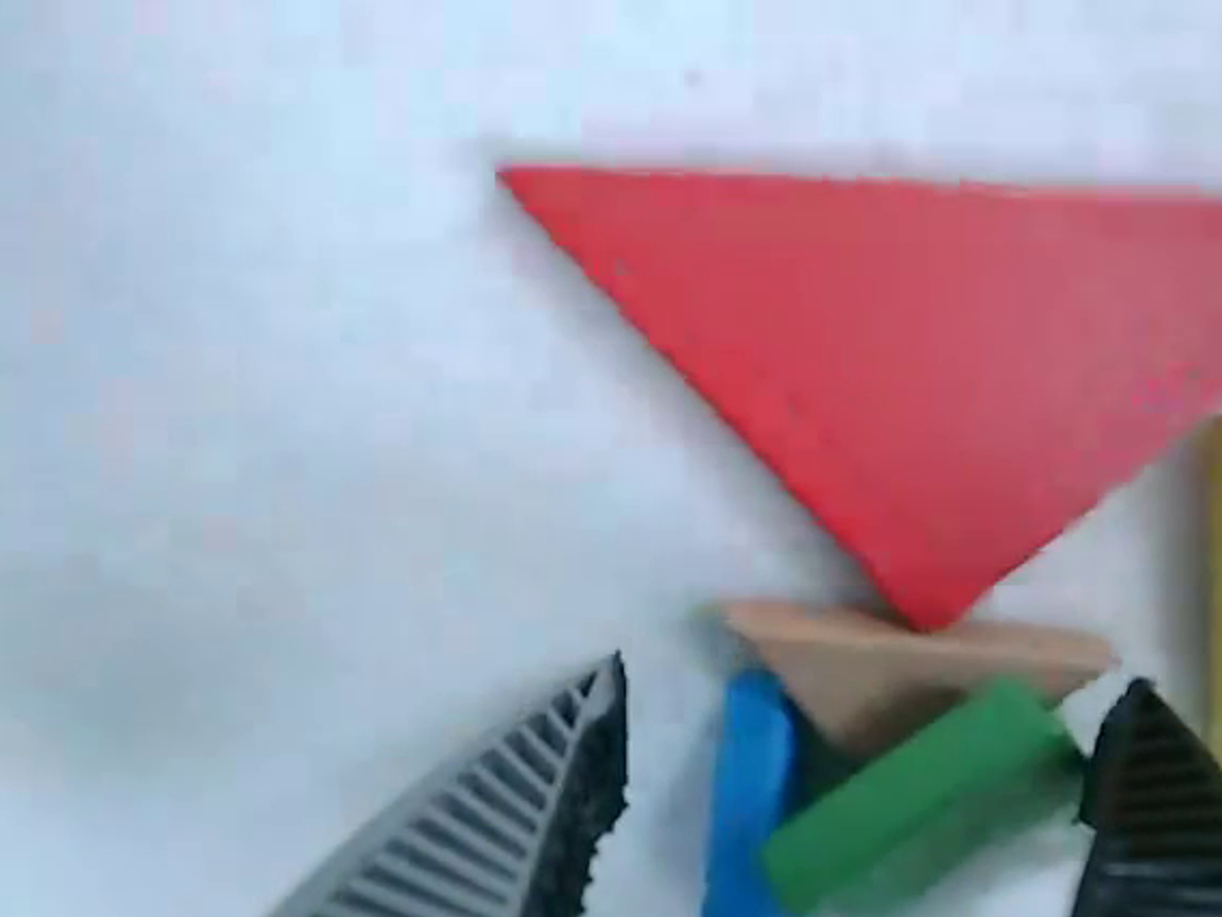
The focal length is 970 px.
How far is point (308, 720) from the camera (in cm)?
12.9
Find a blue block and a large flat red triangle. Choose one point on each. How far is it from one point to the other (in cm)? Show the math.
Blue block: pixel (754, 827), depth ≈ 12.2 cm
Large flat red triangle: pixel (964, 367), depth ≈ 11.5 cm
Difference across the image ≈ 6.2 cm
Depth difference = 12.2 − 11.5 = 0.7 cm
Total distance = √(difference across the image² + depth difference²) = √(6.2² + 0.7²) = 6.2 cm
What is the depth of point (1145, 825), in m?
0.095
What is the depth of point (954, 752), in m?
0.112
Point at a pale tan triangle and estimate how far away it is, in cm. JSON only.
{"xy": [900, 657], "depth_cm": 11.9}
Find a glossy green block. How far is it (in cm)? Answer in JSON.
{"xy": [921, 799], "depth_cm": 11.2}
